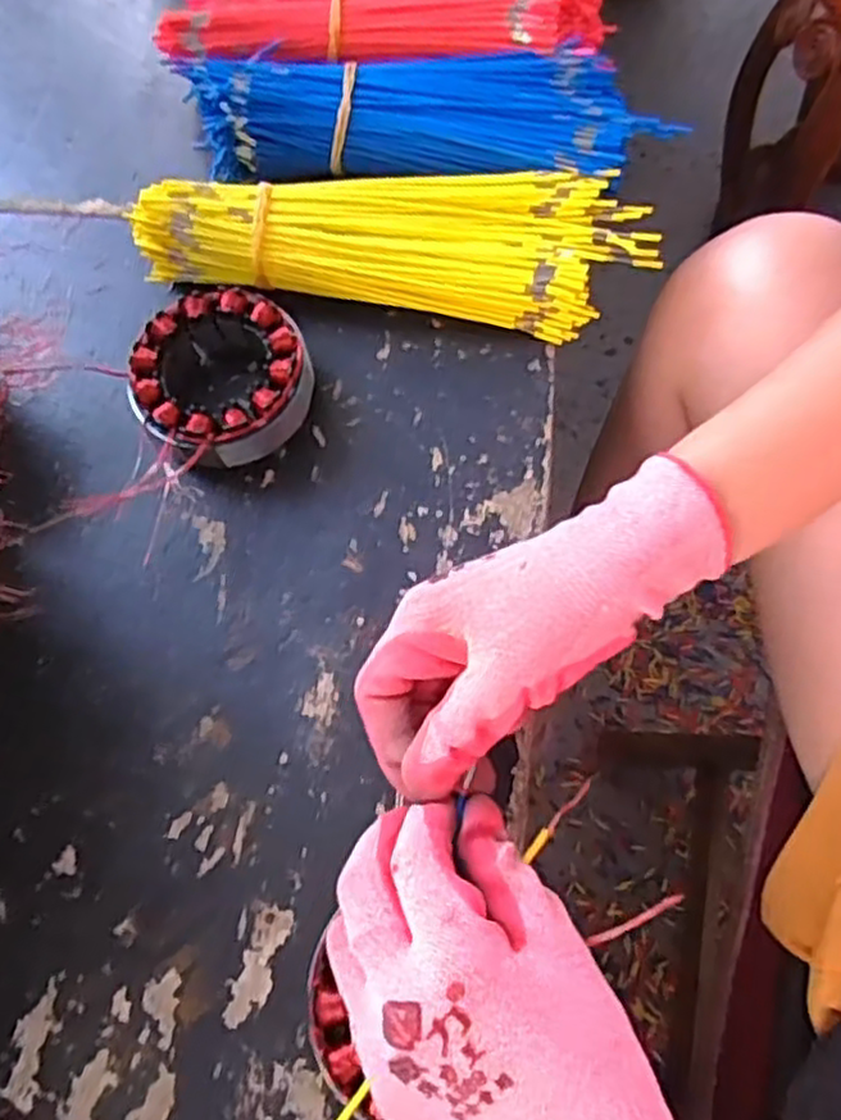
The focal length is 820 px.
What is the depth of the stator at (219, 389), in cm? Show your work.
Opposite edges: (128, 377), (314, 377)
Real size: about 9.6 cm
Apparent size = 314 - 128 = 186 px
Depth = focal length * real size / apparent size = 820 * 9.6 / 186 = 42.3 cm
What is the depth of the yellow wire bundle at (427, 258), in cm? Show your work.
Opposite edges: (139, 252), (662, 252)
Real size: about 28.3 cm
Apparent size = 662 - 139 = 523 px
Depth = focal length * real size / apparent size = 820 * 28.3 / 523 = 44.4 cm
